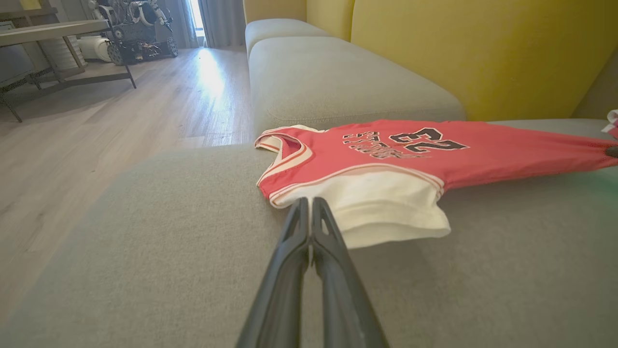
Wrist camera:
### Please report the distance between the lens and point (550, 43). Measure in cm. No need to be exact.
~49 cm.

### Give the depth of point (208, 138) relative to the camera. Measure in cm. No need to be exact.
~116 cm.

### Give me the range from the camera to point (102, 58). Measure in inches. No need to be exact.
~95 in.

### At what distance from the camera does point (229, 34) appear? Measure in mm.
~3037 mm.

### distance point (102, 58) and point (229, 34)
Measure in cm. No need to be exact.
~146 cm.

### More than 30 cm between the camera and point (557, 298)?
No.

